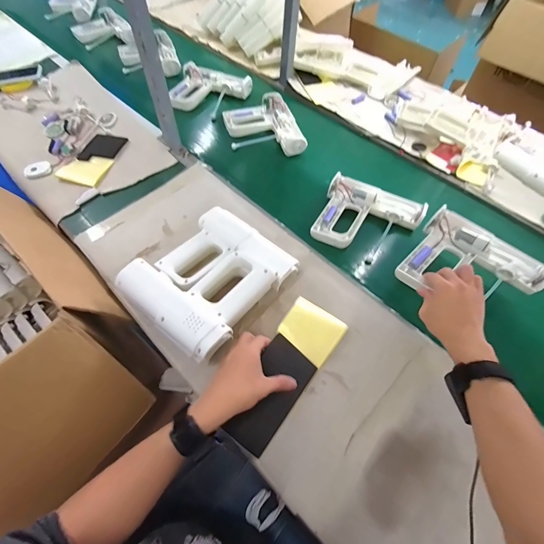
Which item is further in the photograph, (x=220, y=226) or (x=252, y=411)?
(x=220, y=226)

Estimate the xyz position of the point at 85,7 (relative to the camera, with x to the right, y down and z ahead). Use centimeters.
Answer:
(-74.9, -106.6, 120.5)

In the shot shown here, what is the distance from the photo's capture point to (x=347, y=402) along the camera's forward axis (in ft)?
1.57

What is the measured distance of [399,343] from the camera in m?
0.52

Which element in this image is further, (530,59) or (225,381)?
(530,59)

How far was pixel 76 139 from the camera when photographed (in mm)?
791

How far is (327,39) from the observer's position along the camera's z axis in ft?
3.32

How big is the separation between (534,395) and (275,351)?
1.19 meters

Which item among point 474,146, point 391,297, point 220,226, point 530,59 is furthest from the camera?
point 530,59

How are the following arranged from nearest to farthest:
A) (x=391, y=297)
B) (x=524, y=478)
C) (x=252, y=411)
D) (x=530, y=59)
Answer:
(x=524, y=478) < (x=252, y=411) < (x=391, y=297) < (x=530, y=59)

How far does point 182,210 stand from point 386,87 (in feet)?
2.45

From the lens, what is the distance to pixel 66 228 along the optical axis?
0.65 meters

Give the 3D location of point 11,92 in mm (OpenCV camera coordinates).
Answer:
(-789, -545, 908)

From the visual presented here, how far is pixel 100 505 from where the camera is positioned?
336 millimetres

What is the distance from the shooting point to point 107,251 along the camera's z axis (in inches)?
24.80

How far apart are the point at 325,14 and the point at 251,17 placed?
39.9 centimetres

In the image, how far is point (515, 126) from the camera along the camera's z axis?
0.82 m

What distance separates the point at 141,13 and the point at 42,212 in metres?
0.46

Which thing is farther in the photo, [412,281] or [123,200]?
[123,200]

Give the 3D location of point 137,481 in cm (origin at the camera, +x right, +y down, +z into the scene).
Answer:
(-15.9, 24.7, 35.3)

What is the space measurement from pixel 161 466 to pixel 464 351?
41.3cm

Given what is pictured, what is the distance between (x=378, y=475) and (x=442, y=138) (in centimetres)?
81.7

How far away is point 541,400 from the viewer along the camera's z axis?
3.563ft
